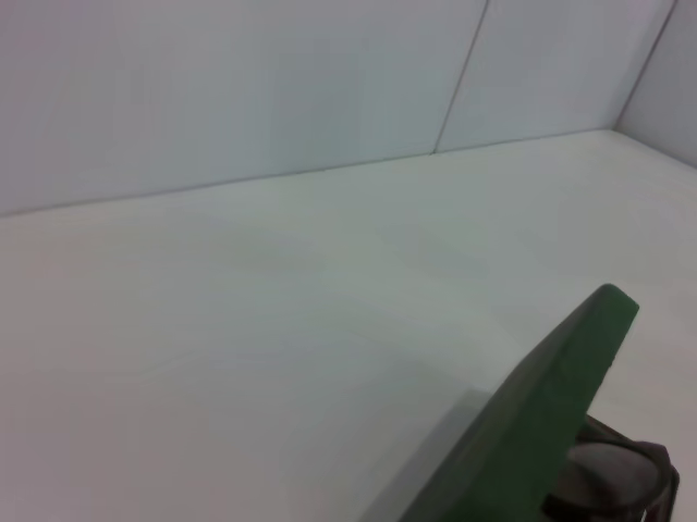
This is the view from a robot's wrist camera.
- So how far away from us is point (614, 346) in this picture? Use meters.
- It's about 0.230 meters away.
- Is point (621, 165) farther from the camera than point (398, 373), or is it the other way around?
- Point (621, 165) is the farther one.
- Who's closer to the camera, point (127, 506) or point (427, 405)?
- Closer: point (127, 506)
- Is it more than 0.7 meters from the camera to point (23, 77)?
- no
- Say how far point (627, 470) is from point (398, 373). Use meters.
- Just about 0.104 meters.
